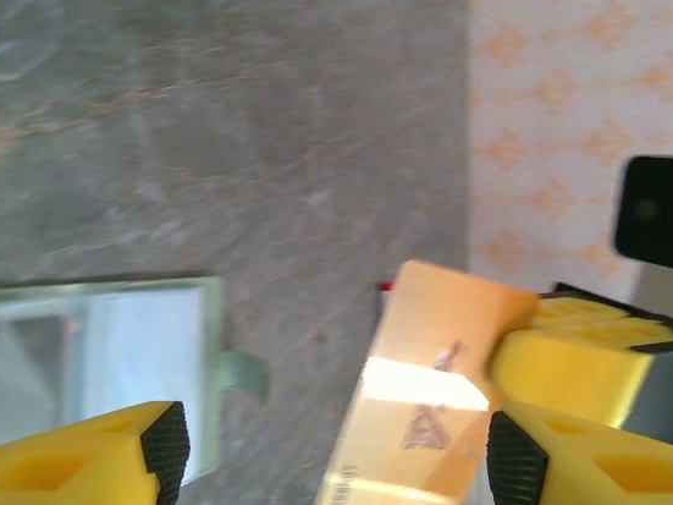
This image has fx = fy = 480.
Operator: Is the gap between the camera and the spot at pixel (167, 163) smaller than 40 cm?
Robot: yes
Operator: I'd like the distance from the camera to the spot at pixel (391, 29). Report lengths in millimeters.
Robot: 426 mm
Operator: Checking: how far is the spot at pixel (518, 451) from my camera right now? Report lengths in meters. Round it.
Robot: 0.08 m
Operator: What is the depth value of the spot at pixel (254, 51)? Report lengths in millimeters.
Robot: 279 mm
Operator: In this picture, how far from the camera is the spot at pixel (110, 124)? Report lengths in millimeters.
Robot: 205 mm
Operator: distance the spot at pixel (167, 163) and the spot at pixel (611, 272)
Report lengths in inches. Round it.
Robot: 22 in
